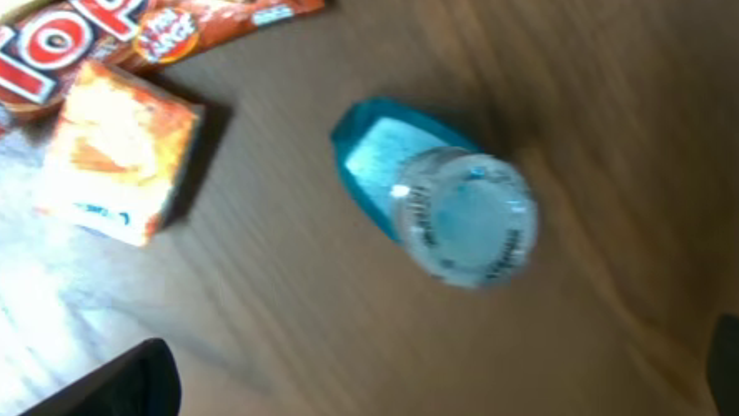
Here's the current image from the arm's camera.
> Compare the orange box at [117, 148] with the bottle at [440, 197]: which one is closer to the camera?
bottle
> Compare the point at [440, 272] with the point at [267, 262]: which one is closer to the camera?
point at [440, 272]
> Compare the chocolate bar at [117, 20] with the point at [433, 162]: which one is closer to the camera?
point at [433, 162]
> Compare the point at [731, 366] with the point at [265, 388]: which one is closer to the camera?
point at [731, 366]
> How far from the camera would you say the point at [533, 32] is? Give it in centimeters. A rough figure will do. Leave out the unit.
29
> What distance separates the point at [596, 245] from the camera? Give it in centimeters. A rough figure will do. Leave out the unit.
31
